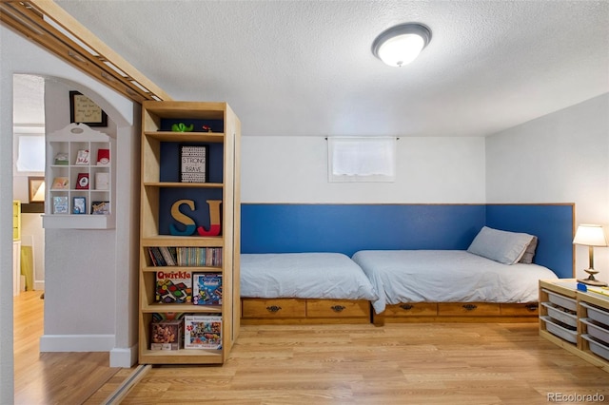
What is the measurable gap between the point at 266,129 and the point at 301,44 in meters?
1.96

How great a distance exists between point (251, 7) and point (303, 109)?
1503 millimetres

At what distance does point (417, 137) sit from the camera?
13.0ft

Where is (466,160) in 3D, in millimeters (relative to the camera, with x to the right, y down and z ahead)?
(2380, -621, 3969)

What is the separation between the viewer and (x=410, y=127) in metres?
3.47

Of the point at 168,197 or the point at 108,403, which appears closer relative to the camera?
the point at 108,403

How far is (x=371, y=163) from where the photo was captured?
391 cm

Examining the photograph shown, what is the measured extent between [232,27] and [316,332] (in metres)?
2.60

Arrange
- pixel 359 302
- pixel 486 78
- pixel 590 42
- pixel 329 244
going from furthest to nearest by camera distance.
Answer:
1. pixel 329 244
2. pixel 359 302
3. pixel 486 78
4. pixel 590 42

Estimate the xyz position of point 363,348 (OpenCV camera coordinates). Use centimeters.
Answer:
(52, 128, 237)

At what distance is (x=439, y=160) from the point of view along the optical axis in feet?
13.0

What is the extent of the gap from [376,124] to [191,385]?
3.13m

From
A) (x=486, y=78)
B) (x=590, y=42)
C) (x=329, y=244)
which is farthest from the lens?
(x=329, y=244)

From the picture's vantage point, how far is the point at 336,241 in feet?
12.7

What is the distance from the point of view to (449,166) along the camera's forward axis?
13.0ft

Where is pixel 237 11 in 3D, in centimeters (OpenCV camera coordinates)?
(-34, -97, 137)

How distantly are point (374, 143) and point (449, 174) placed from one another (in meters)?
1.21

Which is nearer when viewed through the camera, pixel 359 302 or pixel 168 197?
pixel 168 197

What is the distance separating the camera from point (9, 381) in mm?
1161

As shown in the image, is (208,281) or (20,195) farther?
(20,195)

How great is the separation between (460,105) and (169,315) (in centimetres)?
327

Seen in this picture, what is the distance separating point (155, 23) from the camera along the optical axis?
1.46 metres

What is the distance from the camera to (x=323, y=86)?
7.34ft
